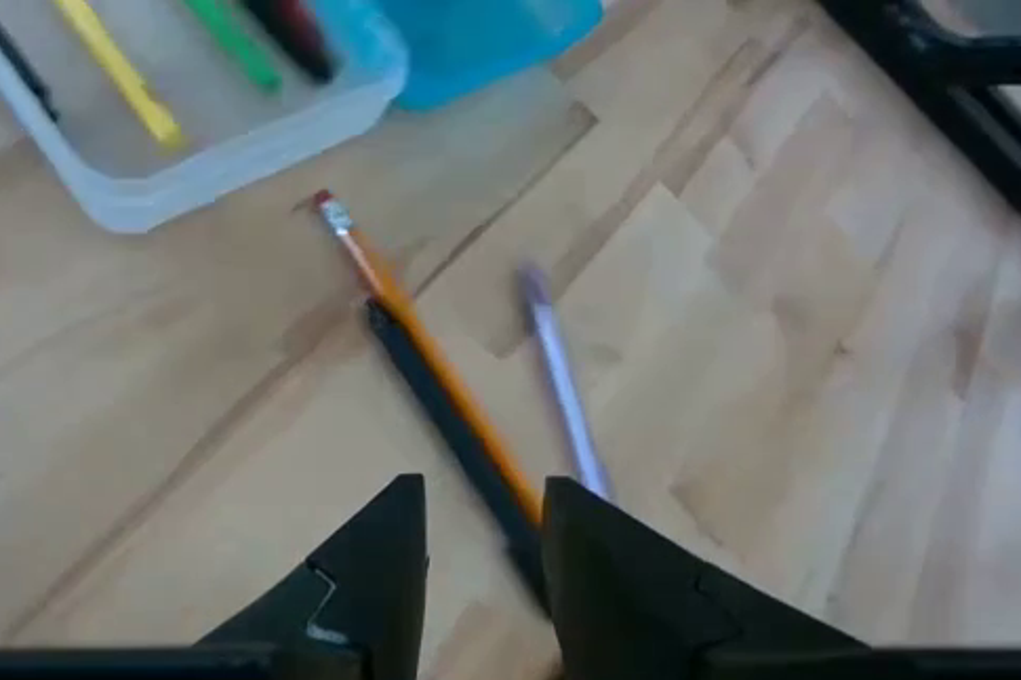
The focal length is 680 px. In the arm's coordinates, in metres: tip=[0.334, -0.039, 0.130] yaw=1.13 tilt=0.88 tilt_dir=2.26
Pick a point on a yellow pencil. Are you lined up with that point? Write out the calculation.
Yellow pencil: pixel (123, 62)
Where the gripper would land, going straight down: (270, 597)
Error right in the image ≈ -0.076 m
Error up in the image ≈ 0.185 m
Image right, in the arm's axes = (cos(yaw), sin(yaw)) = (cos(1.13), sin(1.13)) = (0.427, 0.904)
Image up, in the arm's axes = (-sin(yaw), cos(yaw)) = (-0.904, 0.427)
Move = error right × image right + error up × image up = -0.076 × (0.427, 0.904) + 0.185 × (-0.904, 0.427) = (-0.200, 0.010) m
Target = tip + move = (0.334, -0.039) + (-0.200, 0.010) = (0.134, -0.029) m
Distance to move = √((-0.200)² + 0.010²) = 0.200 m
Lined up (within 0.02 m)? 0.200 ≥ 0.02, so no
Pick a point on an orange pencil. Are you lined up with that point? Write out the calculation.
Orange pencil: pixel (447, 377)
Where the gripper would land, going straight down: (270, 597)
Error right in the image ≈ 0.059 m
Error up in the image ≈ 0.083 m
Image right, in the arm's axes = (cos(yaw), sin(yaw)) = (cos(1.13), sin(1.13)) = (0.427, 0.904)
Image up, in the arm's axes = (-sin(yaw), cos(yaw)) = (-0.904, 0.427)
Move = error right × image right + error up × image up = 0.059 × (0.427, 0.904) + 0.083 × (-0.904, 0.427) = (-0.050, 0.089) m
Target = tip + move = (0.334, -0.039) + (-0.050, 0.089) = (0.284, 0.050) m
Distance to move = √((-0.050)² + 0.089²) = 0.102 m
Lined up (within 0.02 m)? 0.102 ≥ 0.02, so no
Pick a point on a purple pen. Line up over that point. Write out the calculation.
Purple pen: pixel (561, 401)
Where the gripper would land, going straight down: (270, 597)
Error right in the image ≈ 0.115 m
Error up in the image ≈ 0.085 m
Image right, in the arm's axes = (cos(yaw), sin(yaw)) = (cos(1.13), sin(1.13)) = (0.427, 0.904)
Image up, in the arm's axes = (-sin(yaw), cos(yaw)) = (-0.904, 0.427)
Move = error right × image right + error up × image up = 0.115 × (0.427, 0.904) + 0.085 × (-0.904, 0.427) = (-0.028, 0.140) m
Target = tip + move = (0.334, -0.039) + (-0.028, 0.140) = (0.306, 0.101) m
Distance to move = √((-0.028)² + 0.140²) = 0.143 m
Lined up before moving (within 0.02 m)? 0.143 ≥ 0.02, so no
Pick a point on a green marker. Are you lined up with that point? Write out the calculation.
Green marker: pixel (232, 38)
Where the gripper would land, going straight down: (270, 597)
Error right in the image ≈ -0.039 m
Error up in the image ≈ 0.215 m
Image right, in the arm's axes = (cos(yaw), sin(yaw)) = (cos(1.13), sin(1.13)) = (0.427, 0.904)
Image up, in the arm's axes = (-sin(yaw), cos(yaw)) = (-0.904, 0.427)
Move = error right × image right + error up × image up = -0.039 × (0.427, 0.904) + 0.215 × (-0.904, 0.427) = (-0.211, 0.057) m
Target = tip + move = (0.334, -0.039) + (-0.211, 0.057) = (0.123, 0.018) m
Distance to move = √((-0.211)² + 0.057²) = 0.219 m
Lined up (within 0.02 m)? 0.219 ≥ 0.02, so no
